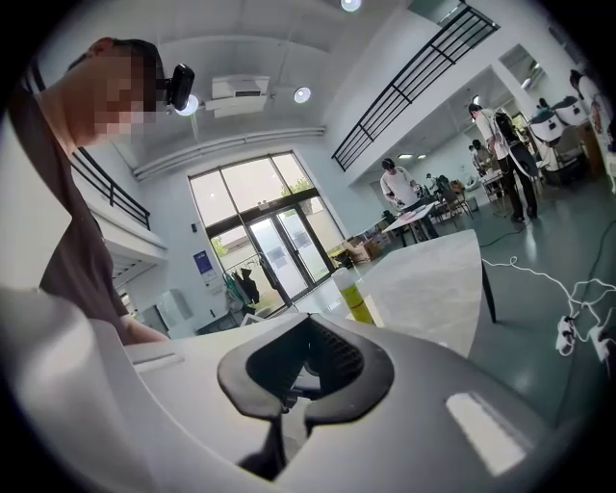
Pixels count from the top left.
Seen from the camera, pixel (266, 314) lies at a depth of 3.27 m.
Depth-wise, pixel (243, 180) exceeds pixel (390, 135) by 0.83 m.
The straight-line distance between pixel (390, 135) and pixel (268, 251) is 4.49 m.
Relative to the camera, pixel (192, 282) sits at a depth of 2.55 m.
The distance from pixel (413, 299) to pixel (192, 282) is 3.63 m.
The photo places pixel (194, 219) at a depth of 2.88 m.
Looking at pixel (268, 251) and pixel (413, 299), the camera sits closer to pixel (413, 299).
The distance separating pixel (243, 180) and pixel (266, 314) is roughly 3.73 m.
